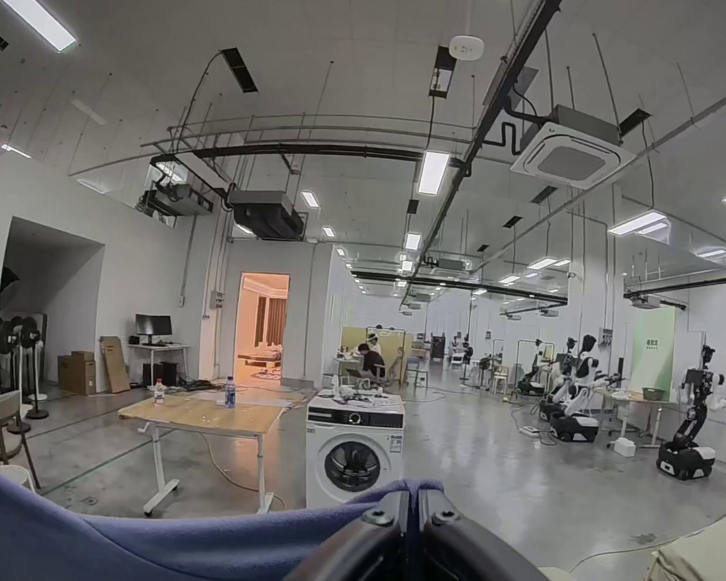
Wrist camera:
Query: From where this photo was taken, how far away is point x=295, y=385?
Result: 676.1cm, roughly.
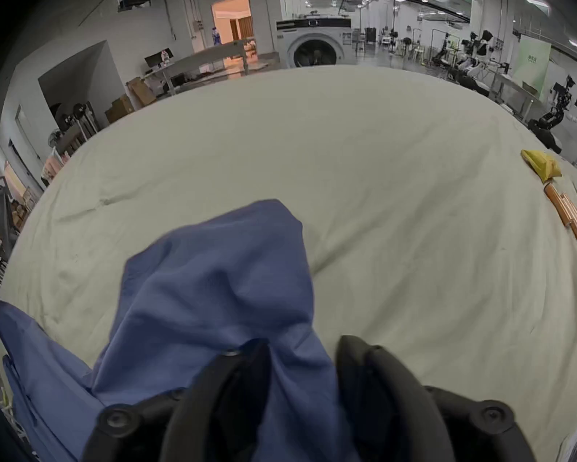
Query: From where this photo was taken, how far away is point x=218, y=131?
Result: 26.8cm, roughly.
